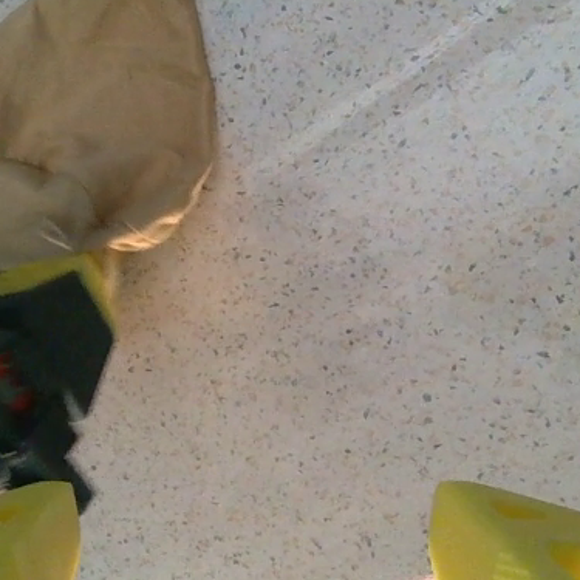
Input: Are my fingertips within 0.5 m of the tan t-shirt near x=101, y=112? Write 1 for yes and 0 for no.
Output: 1
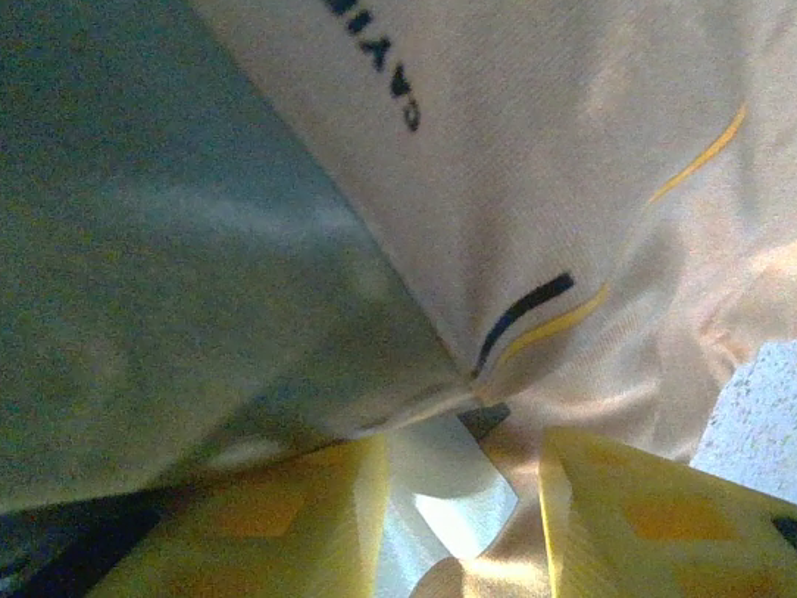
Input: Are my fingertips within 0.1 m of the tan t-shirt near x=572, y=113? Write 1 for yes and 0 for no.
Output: 1
